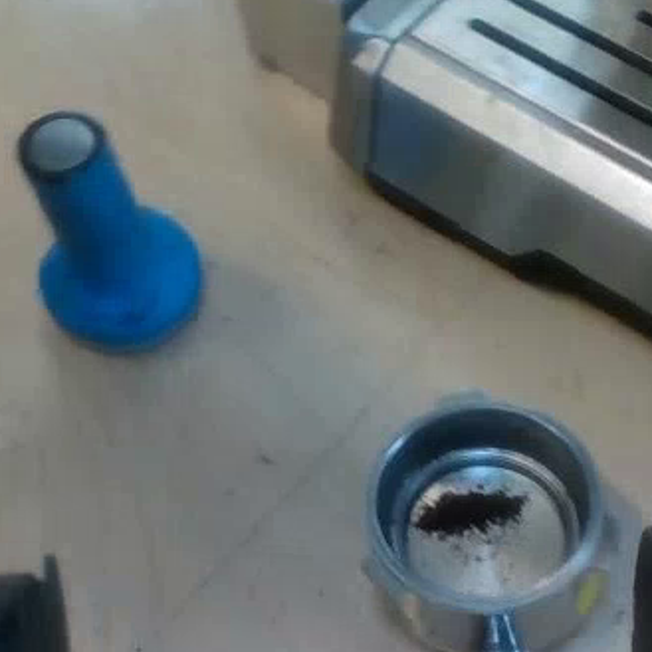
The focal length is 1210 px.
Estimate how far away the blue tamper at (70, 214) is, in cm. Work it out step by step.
True span ≈ 7.4 cm
Edges: (16, 147), (171, 338)
Span in the image = √((171 - 16)² + (338 - 147)²) = 246 px
Depth = focal length × true span / span in the image = 1210 × 7.4 / 246 = 36.4 cm
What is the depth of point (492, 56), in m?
0.345
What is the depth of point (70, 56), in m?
0.444
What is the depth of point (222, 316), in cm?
37.9
